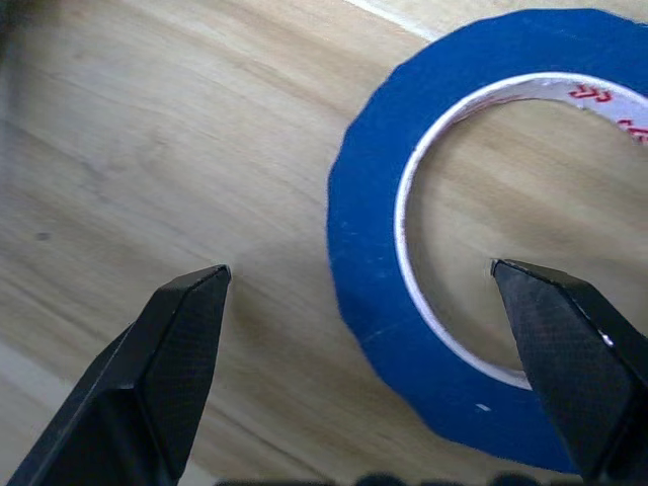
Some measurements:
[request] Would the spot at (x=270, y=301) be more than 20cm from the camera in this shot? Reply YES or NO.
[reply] NO
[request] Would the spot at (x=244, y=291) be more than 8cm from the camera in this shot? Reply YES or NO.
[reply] YES
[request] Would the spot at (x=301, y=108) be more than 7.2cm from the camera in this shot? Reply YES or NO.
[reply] YES
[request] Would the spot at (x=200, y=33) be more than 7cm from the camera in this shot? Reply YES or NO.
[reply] YES
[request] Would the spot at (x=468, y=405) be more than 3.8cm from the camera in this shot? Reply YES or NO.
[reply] YES
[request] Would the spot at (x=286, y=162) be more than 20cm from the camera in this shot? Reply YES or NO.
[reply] NO
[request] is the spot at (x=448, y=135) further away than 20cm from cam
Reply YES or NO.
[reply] NO
